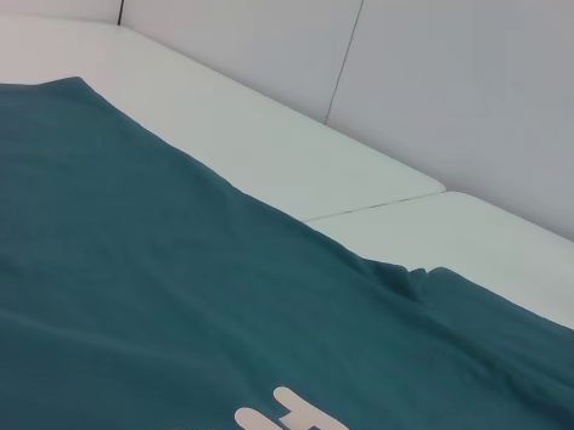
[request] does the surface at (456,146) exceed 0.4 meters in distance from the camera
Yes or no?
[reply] yes
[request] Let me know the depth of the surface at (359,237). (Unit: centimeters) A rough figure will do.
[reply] 61 centimeters
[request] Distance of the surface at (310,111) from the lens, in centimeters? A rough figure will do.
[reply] 96 centimeters
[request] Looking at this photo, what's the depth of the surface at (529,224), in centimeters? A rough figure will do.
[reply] 78 centimeters
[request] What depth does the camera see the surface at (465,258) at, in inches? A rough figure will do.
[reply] 25 inches
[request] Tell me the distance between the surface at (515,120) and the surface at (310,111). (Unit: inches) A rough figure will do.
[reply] 10 inches
